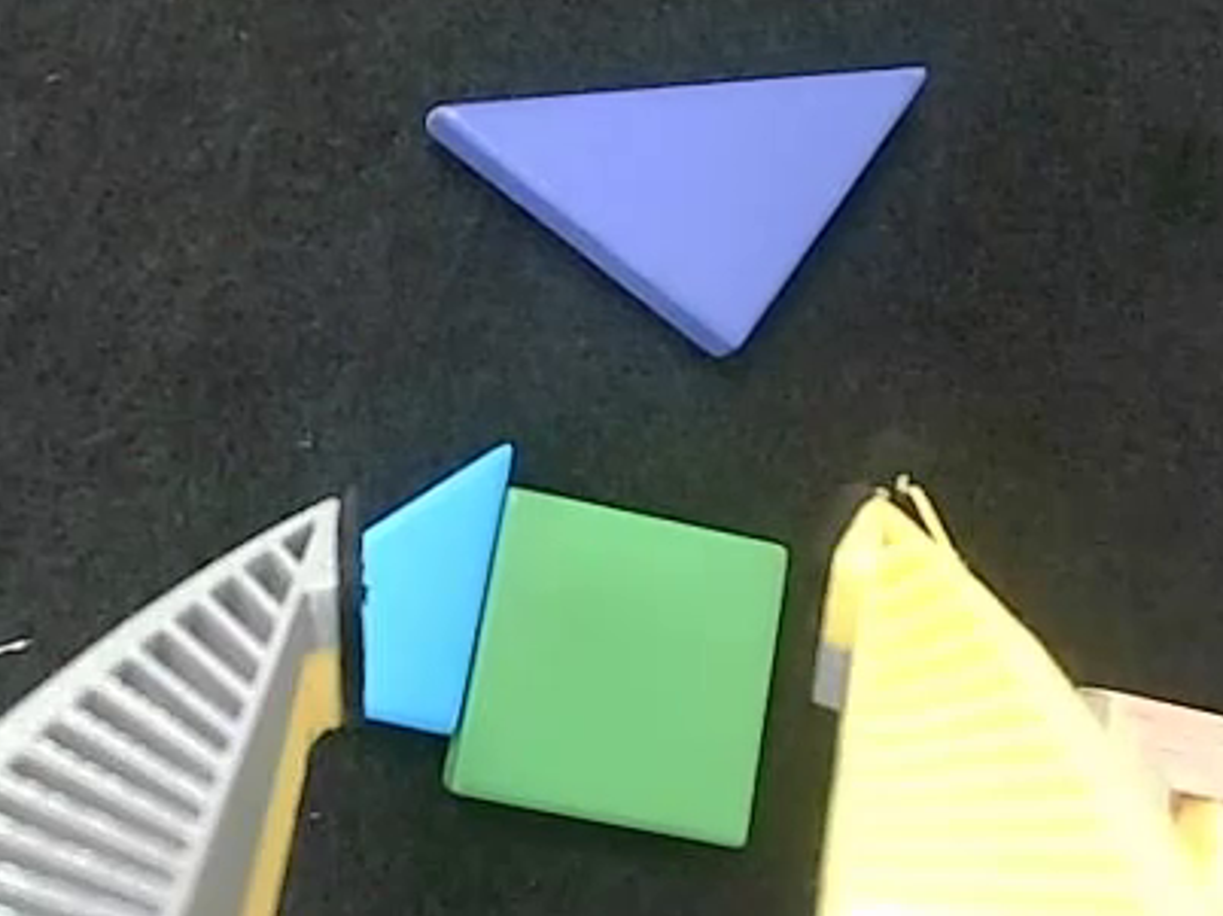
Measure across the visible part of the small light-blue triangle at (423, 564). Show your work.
Actual span ~ 2.8 cm
Edge pixels: (390, 725), (442, 478)
Apparent span = sqrt((442 - 390)**2 + (725 - 478)**2) = 252 px
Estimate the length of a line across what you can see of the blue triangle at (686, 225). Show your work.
Actual span ~ 3.2 cm
Edge pixels: (675, 87), (696, 344)
Apparent span = sqrt((696 - 675)**2 + (344 - 87)**2) = 258 px
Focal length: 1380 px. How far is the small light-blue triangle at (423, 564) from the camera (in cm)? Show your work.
Depth = focal length * actual span / apparent span = 1380 * 2.8 / 252 = 15.3 cm
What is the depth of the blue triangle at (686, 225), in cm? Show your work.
Depth = focal length * actual span / apparent span = 1380 * 3.2 / 258 = 17.1 cm
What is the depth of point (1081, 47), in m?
0.19
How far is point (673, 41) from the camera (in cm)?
18.1
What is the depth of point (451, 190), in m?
0.17
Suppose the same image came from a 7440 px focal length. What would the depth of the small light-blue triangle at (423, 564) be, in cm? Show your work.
Depth = focal length * actual span / apparent span = 7440 * 2.8 / 252 = 82.7 cm
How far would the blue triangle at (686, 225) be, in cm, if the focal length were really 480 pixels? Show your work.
Depth = focal length * actual span / apparent span = 480 * 3.2 / 258 = 6.0 cm
